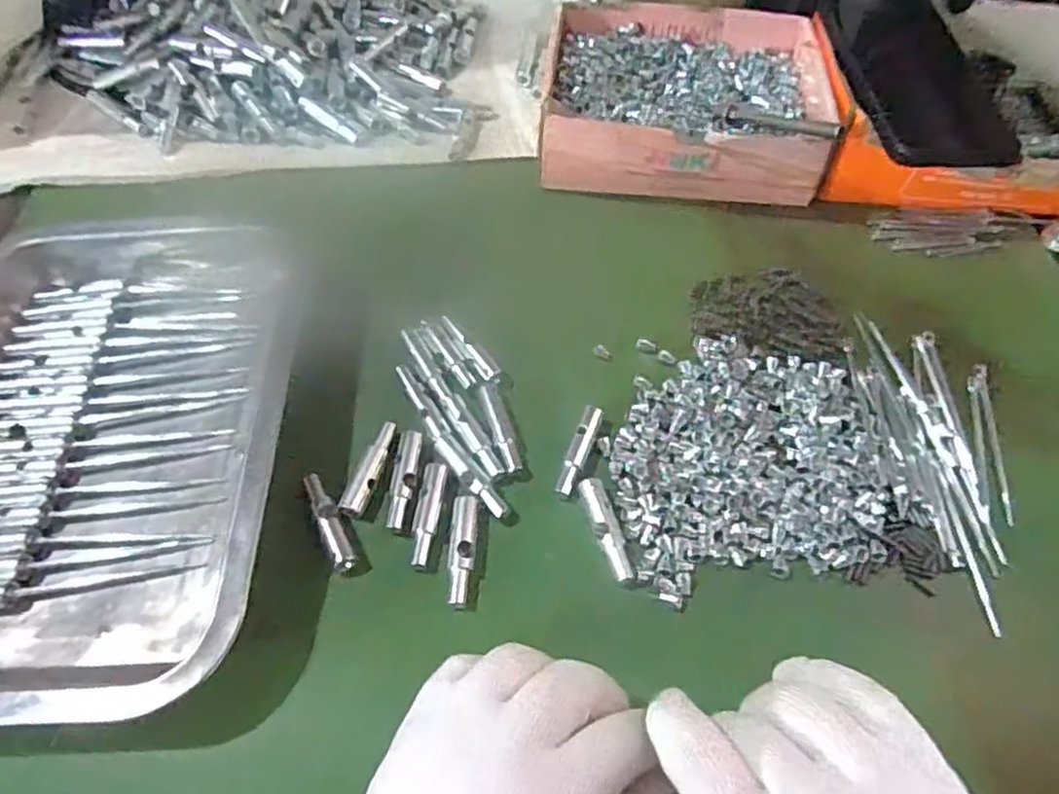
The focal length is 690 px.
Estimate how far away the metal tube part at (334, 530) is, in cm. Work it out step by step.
Edges: (308, 473), (349, 574)
Physical size ≈ 5.1 cm
Size in the image = √((349 − 308)² + (574 − 473)²) = 109 px
Depth = focal length × physical size / size in the image = 690 × 5.1 / 109 = 32.3 cm
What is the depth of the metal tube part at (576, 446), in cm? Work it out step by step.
Edges: (598, 407), (561, 497)
Physical size ≈ 4.9 cm
Size in the image = √((598 − 561)² + (497 − 407)²) = 97 px
Depth = focal length × physical size / size in the image = 690 × 4.9 / 97 = 34.9 cm
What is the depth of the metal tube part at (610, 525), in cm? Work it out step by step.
Edges: (587, 478), (628, 585)
Physical size ≈ 5.4 cm
Size in the image = √((628 − 587)² + (585 − 478)²) = 115 px
Depth = focal length × physical size / size in the image = 690 × 5.4 / 115 = 32.4 cm
